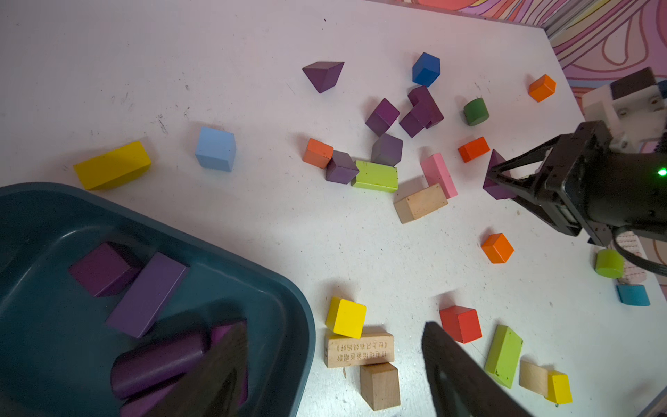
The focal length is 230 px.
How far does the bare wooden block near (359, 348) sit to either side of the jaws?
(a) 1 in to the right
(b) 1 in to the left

a

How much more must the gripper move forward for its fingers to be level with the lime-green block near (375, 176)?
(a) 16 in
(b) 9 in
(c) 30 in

b

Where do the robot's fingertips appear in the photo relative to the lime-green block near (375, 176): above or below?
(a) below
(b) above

a

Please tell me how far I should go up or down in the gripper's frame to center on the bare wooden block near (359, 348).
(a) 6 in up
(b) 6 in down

b

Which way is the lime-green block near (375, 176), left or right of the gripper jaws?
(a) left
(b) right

b

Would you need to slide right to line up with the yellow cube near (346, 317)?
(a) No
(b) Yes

b

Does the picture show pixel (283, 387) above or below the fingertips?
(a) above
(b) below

b

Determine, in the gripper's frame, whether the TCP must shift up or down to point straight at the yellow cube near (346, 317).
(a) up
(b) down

b

